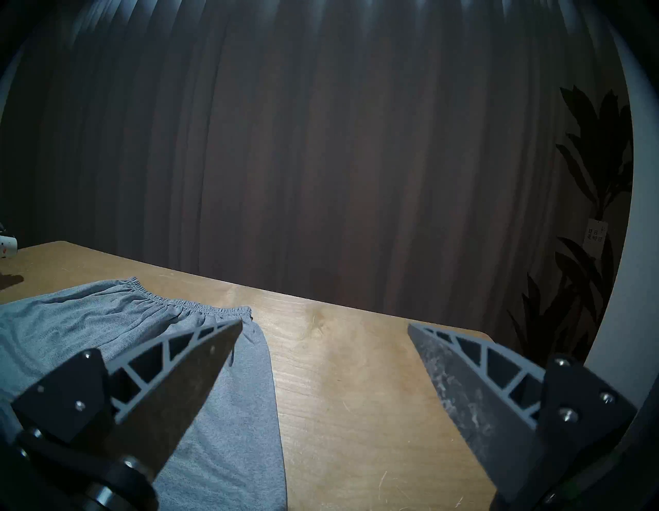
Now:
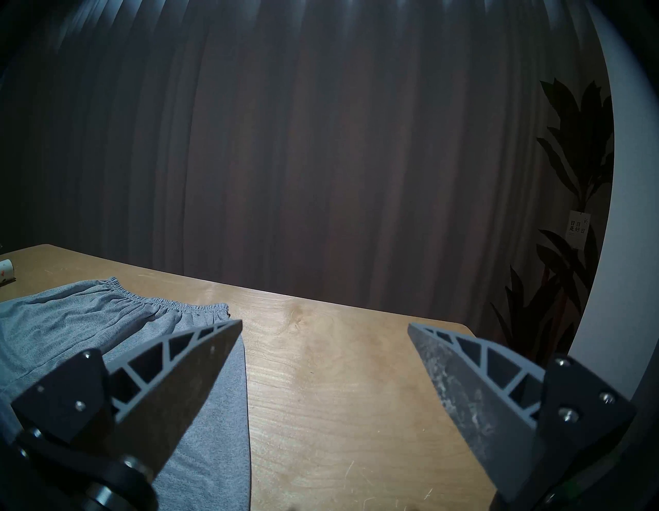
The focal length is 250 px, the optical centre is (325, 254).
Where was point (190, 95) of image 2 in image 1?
[208, 95]
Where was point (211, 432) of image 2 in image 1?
[244, 441]
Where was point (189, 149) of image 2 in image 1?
[206, 149]
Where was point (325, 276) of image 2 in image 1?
[339, 278]
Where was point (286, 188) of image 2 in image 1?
[302, 190]
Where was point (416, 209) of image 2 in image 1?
[434, 213]
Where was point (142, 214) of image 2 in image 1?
[158, 212]
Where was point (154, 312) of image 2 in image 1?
[177, 314]
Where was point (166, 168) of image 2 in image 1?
[183, 167]
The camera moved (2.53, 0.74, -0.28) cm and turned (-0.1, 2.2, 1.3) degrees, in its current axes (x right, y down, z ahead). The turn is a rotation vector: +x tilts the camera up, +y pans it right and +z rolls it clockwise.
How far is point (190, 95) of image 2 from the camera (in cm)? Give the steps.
Same point in image 1: (208, 95)
Lens distortion: too large to triangulate
Depth ≈ 107.7 cm
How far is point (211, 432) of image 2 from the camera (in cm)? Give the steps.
Same point in image 1: (244, 441)
Lens distortion: too large to triangulate
Depth ≈ 19.8 cm
